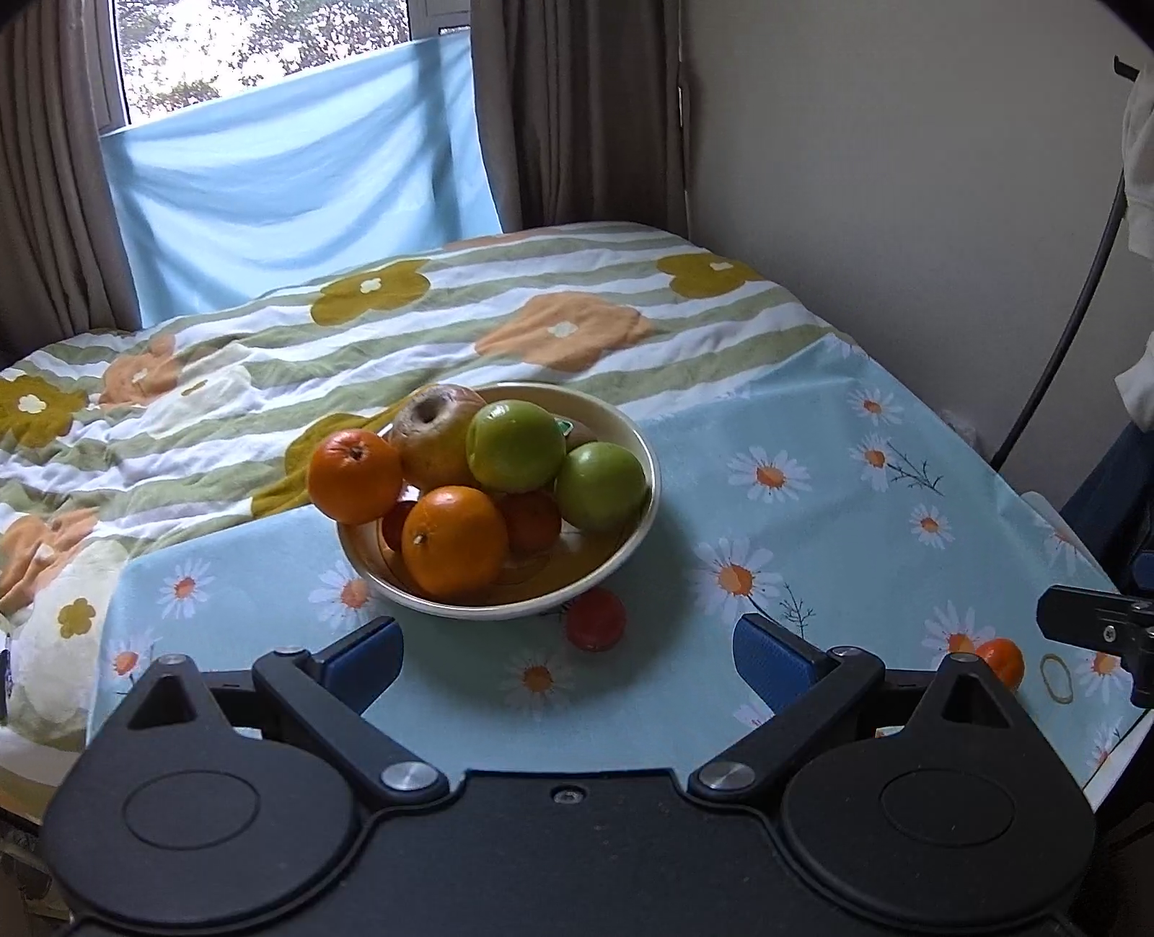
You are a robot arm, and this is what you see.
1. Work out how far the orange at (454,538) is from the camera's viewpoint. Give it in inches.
About 10.6 in
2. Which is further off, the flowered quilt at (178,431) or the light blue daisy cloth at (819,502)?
The flowered quilt
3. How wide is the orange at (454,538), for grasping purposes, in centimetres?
About 5.7 cm
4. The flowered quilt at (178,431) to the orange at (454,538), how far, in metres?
About 0.820 m
